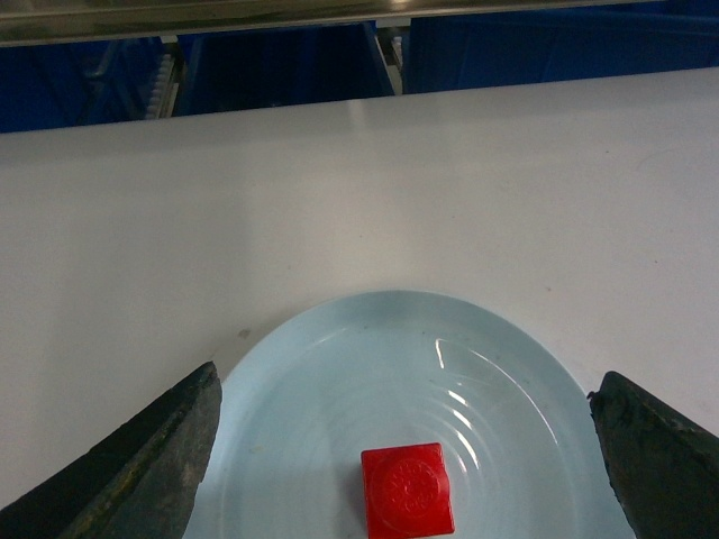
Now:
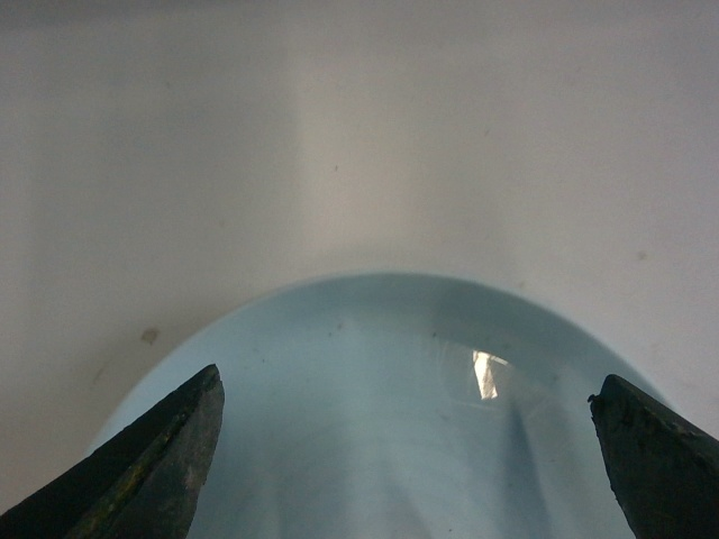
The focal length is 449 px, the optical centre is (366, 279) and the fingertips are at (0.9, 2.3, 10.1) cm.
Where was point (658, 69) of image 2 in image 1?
[556, 183]
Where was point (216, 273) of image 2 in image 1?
[285, 297]
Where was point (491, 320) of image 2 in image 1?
[458, 323]
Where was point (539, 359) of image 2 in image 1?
[488, 346]
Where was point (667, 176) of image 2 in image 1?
[562, 245]
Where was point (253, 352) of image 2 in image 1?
[310, 341]
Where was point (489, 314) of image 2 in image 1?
[456, 319]
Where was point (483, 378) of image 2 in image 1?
[454, 358]
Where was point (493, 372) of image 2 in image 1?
[459, 354]
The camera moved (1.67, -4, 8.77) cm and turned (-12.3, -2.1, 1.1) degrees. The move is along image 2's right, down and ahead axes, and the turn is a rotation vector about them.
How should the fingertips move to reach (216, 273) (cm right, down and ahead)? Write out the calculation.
Same point in image 1: (285, 297)
Lens distortion: small
Corrected for the turn = (285, 297) rotated by (12.3, 2.1, -1.1) degrees = (300, 201)
Parallax in x = 300 − 216 = 84 px
Pixels from centre = 300 − 366 = -66 px
Depth = (focal length × move right − pixels from centre × move ahead) / parallax = (449 × 1.67 − (-66) × 8.77) / 84 = (749.83 − (-578.82)) / 84 = 1328.65 / 84 = 15.8 cm
Right of the camera = (x − centre x) × depth / focal length = (216 − 366) × 15.8 / 449 = -5.3 cm
Down from the camera = (y − centre y) × depth / focal length = (273 − 279) × 15.8 / 449 = -0.2 cm
Offset = (right, down, depth) − fingertips = (-5.3, -0.2, 15.8) − (0.9, 2.3, 10.1) = (-6.2, -2.5, 5.7) cm
Between the fingers? no
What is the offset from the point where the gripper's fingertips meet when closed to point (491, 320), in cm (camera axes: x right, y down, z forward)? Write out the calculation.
Same point in image 1: (458, 323)
Lens distortion: small
Corrected for the turn = (458, 323) rotated by (12.3, 2.1, -1.1) degrees = (476, 224)
Parallax in y = 224 − 320 = -96 px
Pixels from centre = 224 − 279 = -55 px
Depth = (focal length × move down − pixels from centre × move ahead) / parallax = (449 × (-4) − (-55) × 8.77) / (-96) = (-1796 − (-482.35)) / (-96) = -1313.65 / (-96) = 13.7 cm
Right of the camera = (x − centre x) × depth / focal length = (491 − 366) × 13.7 / 449 = 3.8 cm
Down from the camera = (y − centre y) × depth / focal length = (320 − 279) × 13.7 / 449 = 1.3 cm
Offset = (right, down, depth) − fingertips = (3.8, 1.3, 13.7) − (0.9, 2.3, 10.1) = (2.9, -1.0, 3.6) cm
Between the fingers? no
